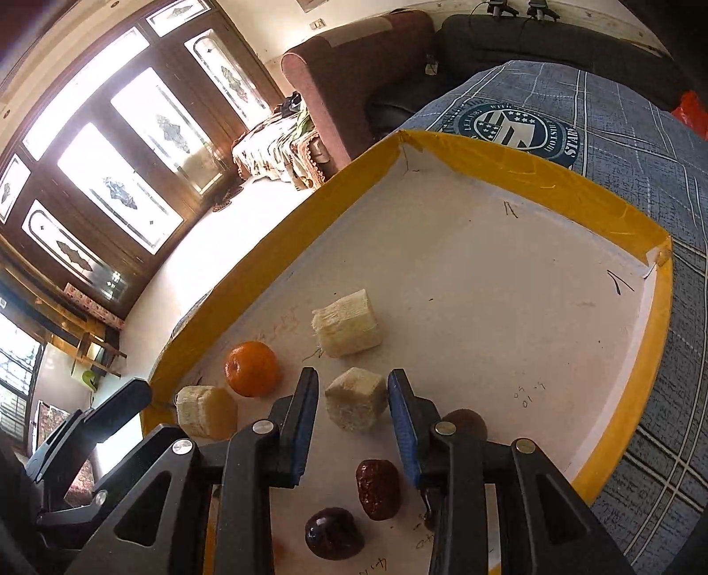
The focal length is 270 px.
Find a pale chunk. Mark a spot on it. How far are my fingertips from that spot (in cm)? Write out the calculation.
Where the fingertips would meet: pixel (352, 380), depth ≈ 12.9 cm
Pale chunk: pixel (345, 328), depth ≈ 13.8 cm
Forward = object depth − fingertip depth = 13.8 − 12.9 = 0.9 cm
Right of the fingertips ≈ -0.3 cm
Down from the fingertips ≈ -2.5 cm
Total distance = √(forward² + right² + down²) = √(0.9² + (-0.3)² + (-2.5)²) = 2.7 cm
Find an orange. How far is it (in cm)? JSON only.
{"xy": [252, 368], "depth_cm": 14.8}
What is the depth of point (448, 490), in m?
0.05
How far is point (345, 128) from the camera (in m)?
1.08
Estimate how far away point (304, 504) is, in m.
0.12
